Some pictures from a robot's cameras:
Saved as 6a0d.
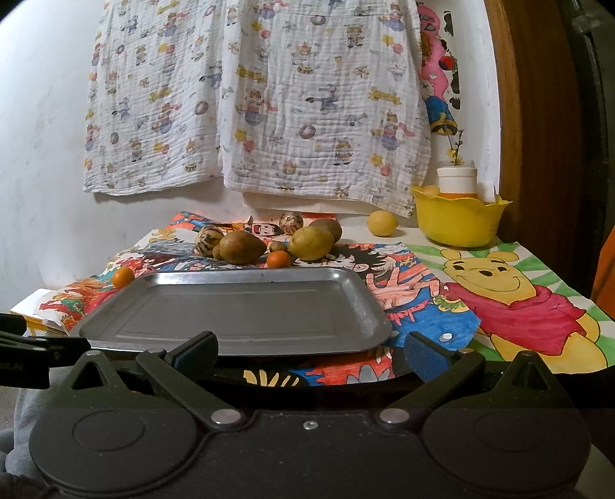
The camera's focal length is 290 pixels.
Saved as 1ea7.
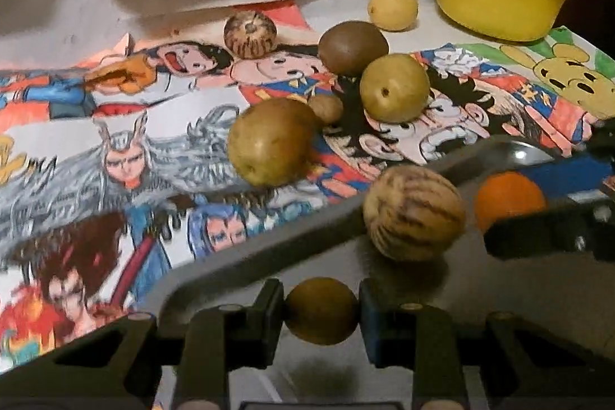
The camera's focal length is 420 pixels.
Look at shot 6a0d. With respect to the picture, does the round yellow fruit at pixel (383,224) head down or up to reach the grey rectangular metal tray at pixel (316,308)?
down

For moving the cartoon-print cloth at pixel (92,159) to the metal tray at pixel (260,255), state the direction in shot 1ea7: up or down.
down

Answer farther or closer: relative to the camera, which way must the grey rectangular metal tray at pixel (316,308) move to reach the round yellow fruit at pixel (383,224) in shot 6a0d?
farther

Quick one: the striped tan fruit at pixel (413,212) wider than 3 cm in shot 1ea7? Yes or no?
yes

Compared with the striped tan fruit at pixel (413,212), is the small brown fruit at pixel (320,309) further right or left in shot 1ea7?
left

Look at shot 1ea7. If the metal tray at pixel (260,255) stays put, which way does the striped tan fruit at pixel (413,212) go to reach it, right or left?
left

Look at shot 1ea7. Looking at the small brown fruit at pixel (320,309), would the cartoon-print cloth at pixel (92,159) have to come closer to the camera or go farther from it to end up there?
closer

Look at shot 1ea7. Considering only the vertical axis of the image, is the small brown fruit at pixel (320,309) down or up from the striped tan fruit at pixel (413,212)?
down

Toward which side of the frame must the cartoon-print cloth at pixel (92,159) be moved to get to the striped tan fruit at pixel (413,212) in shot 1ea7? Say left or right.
right

